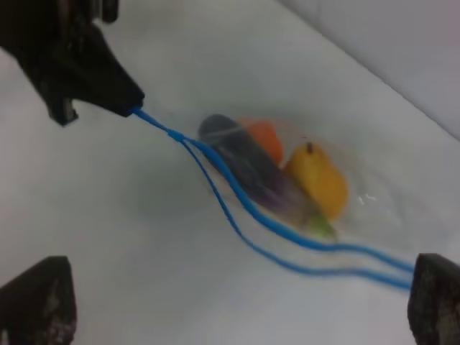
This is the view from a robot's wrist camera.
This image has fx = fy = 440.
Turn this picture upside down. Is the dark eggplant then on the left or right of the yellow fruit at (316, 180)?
Right
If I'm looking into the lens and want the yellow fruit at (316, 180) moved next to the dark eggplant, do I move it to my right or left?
Right
